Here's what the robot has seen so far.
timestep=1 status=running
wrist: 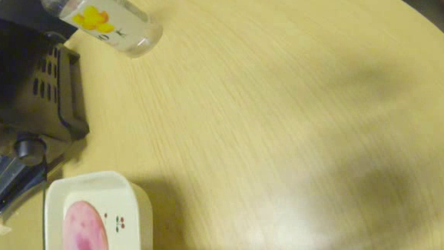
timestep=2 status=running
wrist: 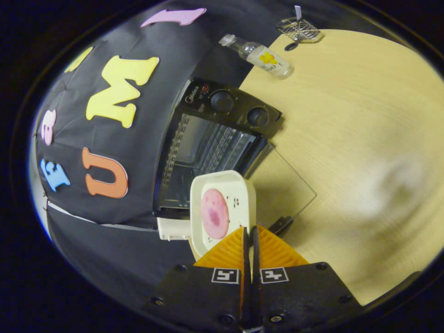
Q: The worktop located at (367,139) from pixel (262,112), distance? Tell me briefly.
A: Just about 182 mm.
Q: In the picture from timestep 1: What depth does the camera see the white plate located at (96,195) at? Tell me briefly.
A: I'd estimate 167 mm.
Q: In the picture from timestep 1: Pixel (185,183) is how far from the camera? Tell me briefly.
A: Pixel (185,183) sits about 183 mm away.
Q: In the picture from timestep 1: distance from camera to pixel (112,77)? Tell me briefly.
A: Roughly 275 mm from the viewpoint.
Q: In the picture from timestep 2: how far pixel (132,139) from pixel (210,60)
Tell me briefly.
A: Roughly 498 mm.
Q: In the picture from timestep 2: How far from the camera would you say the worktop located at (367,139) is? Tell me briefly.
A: The depth is 125 mm.
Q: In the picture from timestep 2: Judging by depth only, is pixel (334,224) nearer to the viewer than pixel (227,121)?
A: Yes.
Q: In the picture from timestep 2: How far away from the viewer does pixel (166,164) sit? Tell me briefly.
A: Approximately 272 mm.
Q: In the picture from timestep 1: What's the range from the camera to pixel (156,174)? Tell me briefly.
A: 196 mm, roughly.
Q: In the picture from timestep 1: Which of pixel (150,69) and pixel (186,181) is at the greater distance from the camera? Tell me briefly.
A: It's pixel (150,69).
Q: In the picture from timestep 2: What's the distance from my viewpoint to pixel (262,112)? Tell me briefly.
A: 240 mm or so.
